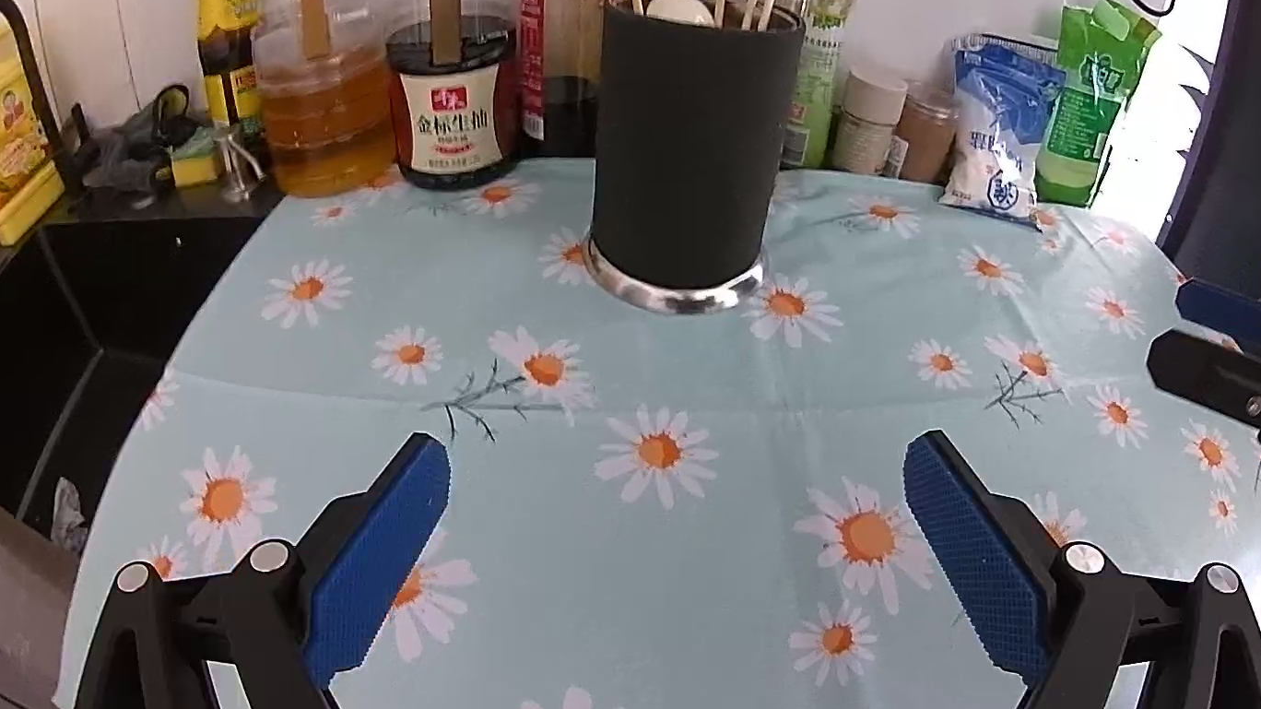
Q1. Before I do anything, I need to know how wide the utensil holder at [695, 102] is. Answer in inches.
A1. 3.9 in

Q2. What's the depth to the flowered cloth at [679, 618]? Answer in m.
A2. 0.195 m

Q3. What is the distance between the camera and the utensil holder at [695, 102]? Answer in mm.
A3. 259 mm

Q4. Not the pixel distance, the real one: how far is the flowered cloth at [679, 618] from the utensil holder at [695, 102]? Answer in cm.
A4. 22.5 cm

